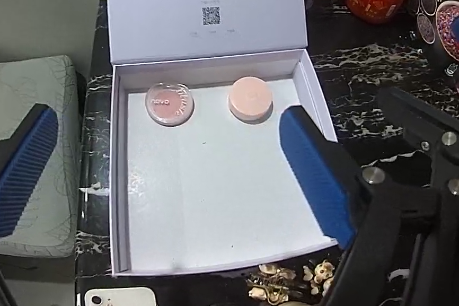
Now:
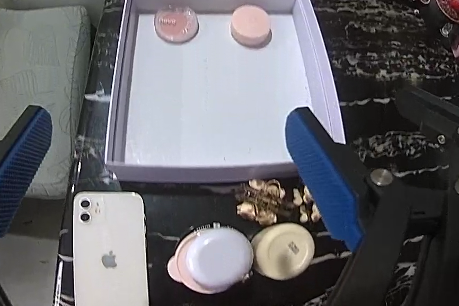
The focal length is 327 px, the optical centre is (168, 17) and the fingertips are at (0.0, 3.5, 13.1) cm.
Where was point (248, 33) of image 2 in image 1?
[248, 110]
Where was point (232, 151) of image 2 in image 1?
[239, 239]
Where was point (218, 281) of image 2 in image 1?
out of view
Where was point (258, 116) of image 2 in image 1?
[264, 198]
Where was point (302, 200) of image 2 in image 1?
[312, 276]
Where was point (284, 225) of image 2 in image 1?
out of view
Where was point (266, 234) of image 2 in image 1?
out of view
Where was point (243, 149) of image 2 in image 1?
[250, 235]
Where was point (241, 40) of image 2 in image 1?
[241, 117]
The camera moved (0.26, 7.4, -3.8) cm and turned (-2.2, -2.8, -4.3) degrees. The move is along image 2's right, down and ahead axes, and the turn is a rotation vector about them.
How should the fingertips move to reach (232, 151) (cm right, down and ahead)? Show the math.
Match in image 1: (239, 239)
Lens distortion: too large to triangulate
Depth by eye ≈ 29.9 cm
Right of the camera ≈ 6.3 cm
Down from the camera ≈ 13.3 cm
Offset = (right, down, depth) − fingertips = (6.3, 13.3, 29.9) − (0.0, 3.5, 13.1) = (6.3, 9.8, 16.8) cm
Would closing now pinch that exact spot? no
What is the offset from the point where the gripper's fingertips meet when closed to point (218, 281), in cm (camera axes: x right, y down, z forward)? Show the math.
Match in image 1: out of view, so can't triangulate
Depth by eye ≈ 16.7 cm
Right of the camera ≈ 3.4 cm
Down from the camera ≈ 18.1 cm
Offset = (right, down, depth) − fingertips = (3.4, 18.1, 16.7) − (0.0, 3.5, 13.1) = (3.4, 14.6, 3.6) cm
Would closing now pinch that exact spot? no
